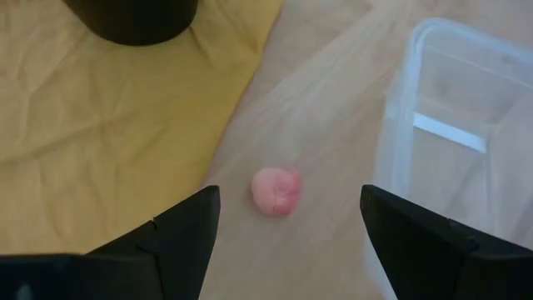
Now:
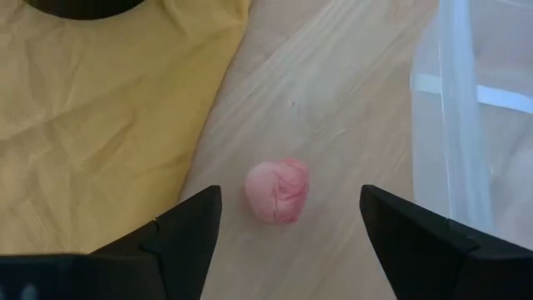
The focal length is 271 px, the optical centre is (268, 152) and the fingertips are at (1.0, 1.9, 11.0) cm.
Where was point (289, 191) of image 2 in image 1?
[285, 190]
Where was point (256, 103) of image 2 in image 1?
[264, 122]
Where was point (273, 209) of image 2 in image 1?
[273, 203]
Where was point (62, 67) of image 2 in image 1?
[114, 83]
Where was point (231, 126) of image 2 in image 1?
[243, 137]
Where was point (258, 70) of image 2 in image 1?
[268, 94]
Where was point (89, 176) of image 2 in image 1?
[130, 168]
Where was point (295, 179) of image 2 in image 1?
[291, 181]
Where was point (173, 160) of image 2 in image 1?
[197, 160]
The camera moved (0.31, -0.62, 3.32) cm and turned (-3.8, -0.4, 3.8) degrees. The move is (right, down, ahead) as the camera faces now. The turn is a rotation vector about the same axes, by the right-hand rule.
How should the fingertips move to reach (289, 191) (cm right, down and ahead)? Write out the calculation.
Match in image 1: (285, 190)
Lens distortion: small
Without the rotation = (285, 190) rotated by (3.8, 0.4, -3.8) degrees = (289, 171)
Shift in y = 171 - 191 = -20 px
Pixels from centre = 171 - 152 = 19 px
Depth = (focal length × move down - pixels from centre × move ahead) / shift = (271 × (-0.62) - 19 × 3.32) / (-20) = (-168.02 - 63.08) / (-20) = -231.1 / (-20) = 11.6 cm
Right of the camera = (x - centre x) × depth / focal length = (289 - 268) × 11.6 / 271 = 0.9 cm
Down from the camera = (y - centre y) × depth / focal length = (191 - 152) × 11.6 / 271 = 1.7 cm
Offset = (right, down, depth) - fingertips = (0.9, 1.7, 11.6) - (1.0, 1.9, 11.0) = (-0.1, -0.2, 0.6) cm
Would closing now pinch that exact spot? maybe
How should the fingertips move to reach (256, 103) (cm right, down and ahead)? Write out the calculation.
Match in image 1: (264, 122)
Lens distortion: small
Without the rotation = (264, 122) rotated by (3.8, 0.4, -3.8) degrees = (263, 104)
Shift in x = 263 - 256 = 7 px, too small to triangulate
Depth ≈ 14.1 cm
Right of the camera = (x - centre x) × depth / focal length = (256 - 268) × 14.1 / 271 = -0.6 cm
Down from the camera = (y - centre y) × depth / focal length = (103 - 152) × 14.1 / 271 = -2.5 cm
Offset = (right, down, depth) - fingertips = (-0.6, -2.5, 14.1) - (1.0, 1.9, 11.0) = (-1.6, -4.4, 3.1) cm
Would closing now pinch that exact spot? no
